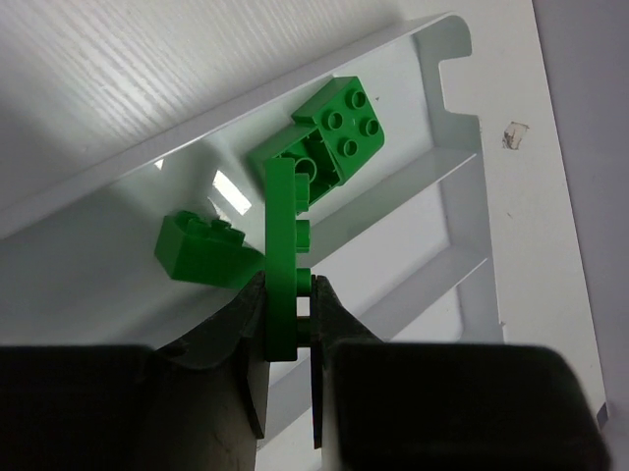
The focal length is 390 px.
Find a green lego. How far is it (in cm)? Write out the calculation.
Location: (289, 282)
Endpoints: (287, 159), (288, 360)
Size in pixels = sqrt((288 - 287)^2 + (360 - 159)^2) = 201 px
True size: about 6.4 cm
Depth = focal length * true size / size in pixels = 390 * 6.4 / 201 = 12.4 cm
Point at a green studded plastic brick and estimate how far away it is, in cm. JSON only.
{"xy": [198, 250], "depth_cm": 15.3}
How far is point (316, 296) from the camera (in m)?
0.115
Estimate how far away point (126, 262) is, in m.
0.168
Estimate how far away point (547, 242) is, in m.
0.388
